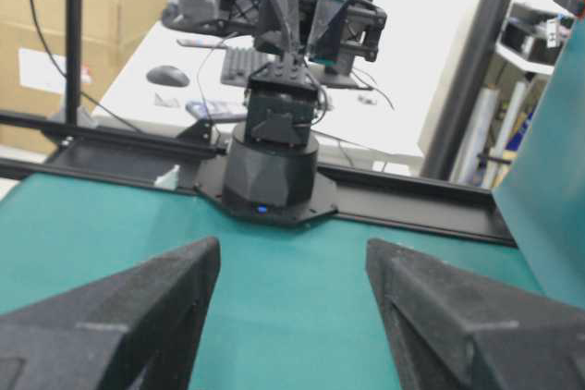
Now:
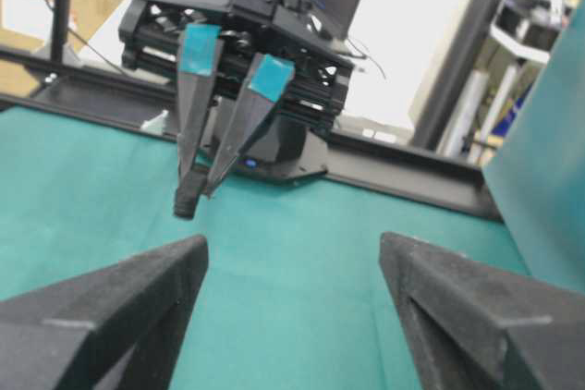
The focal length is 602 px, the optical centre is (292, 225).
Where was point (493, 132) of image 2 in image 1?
[507, 147]
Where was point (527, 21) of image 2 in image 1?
[531, 36]
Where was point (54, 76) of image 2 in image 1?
[70, 138]
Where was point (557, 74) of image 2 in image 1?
[557, 96]
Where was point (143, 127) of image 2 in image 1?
[157, 183]
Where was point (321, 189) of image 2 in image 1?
[332, 229]
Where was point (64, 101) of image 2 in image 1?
[79, 163]
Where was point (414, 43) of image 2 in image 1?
[421, 67]
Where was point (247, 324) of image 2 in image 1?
[265, 373]
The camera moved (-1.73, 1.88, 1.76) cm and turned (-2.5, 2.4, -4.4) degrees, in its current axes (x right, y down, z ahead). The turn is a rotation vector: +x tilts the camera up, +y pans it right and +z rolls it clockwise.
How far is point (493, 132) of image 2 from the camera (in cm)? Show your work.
In image 1: (507, 147)
Lens distortion: small
Corrected for the turn = (507, 147) rotated by (2.5, -2.4, 4.4) degrees = (486, 137)
Parallax in x = 486 - 493 = -7 px, too small to triangulate
Depth by eye ≈ 251.2 cm
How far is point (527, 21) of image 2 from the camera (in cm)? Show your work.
In image 1: (531, 36)
Lens distortion: small
Corrected for the turn = (531, 36) rotated by (2.5, -2.4, 4.4) degrees = (520, 28)
Parallax in x = 520 - 527 = -7 px, too small to triangulate
Depth by eye ≈ 218.3 cm
